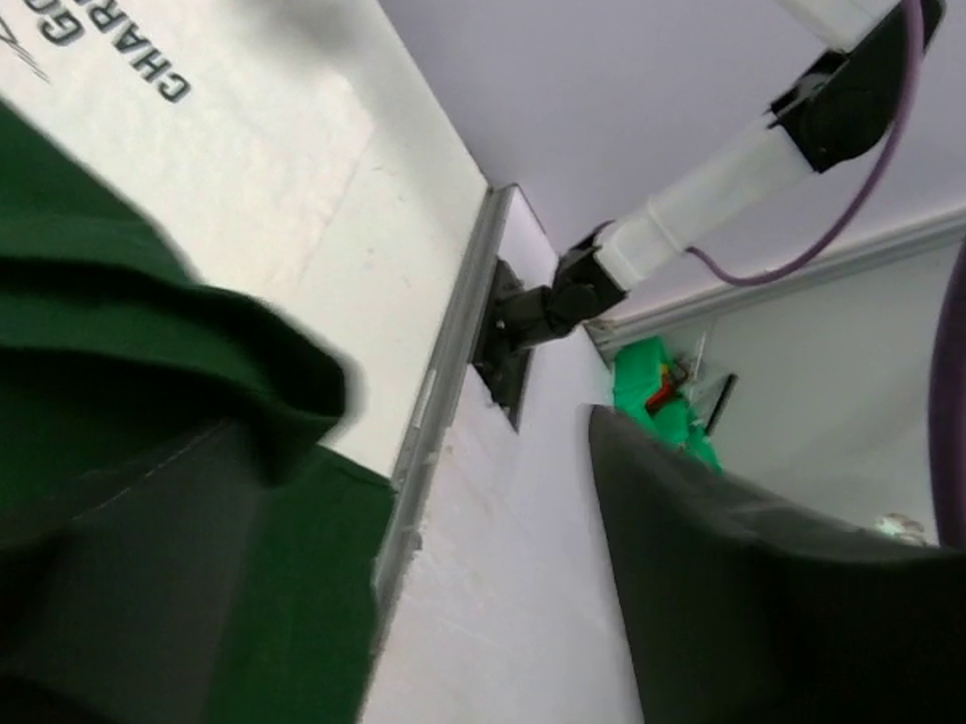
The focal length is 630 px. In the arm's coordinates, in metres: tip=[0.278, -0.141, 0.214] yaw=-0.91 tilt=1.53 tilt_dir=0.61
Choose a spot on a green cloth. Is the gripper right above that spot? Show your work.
Green cloth: pixel (37, 405)
Where the gripper would land: (9, 557)
Gap right in the picture: about -0.024 m (measured in the arm's xy plane; from this camera angle, the point appears right of the landing spot)
Gap up in the picture: about 0.046 m
Picture right, in the arm's axes = (cos(yaw), sin(yaw)) = (cos(-0.91), sin(-0.91)) = (0.614, -0.790)
Picture up, in the arm's axes = (-sin(yaw), cos(yaw)) = (0.790, 0.614)
Move = gap right * picture right + gap up * picture up = -0.024 * (0.614, -0.790) + 0.046 * (0.790, 0.614) = (0.022, 0.047) m
Goal = tip + move = (0.278, -0.141) + (0.022, 0.047) = (0.300, -0.094) m
Length of the move = sqrt(0.022^2 + 0.047^2) = 0.052 m
Lined up (within 0.02 m)? 0.052 >= 0.02, so no
